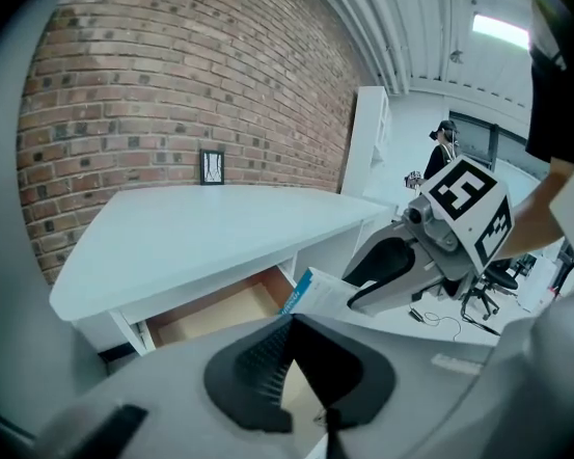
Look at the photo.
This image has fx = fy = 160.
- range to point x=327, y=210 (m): 0.455
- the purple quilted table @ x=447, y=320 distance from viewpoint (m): Not visible
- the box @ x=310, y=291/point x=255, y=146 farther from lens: point x=255, y=146
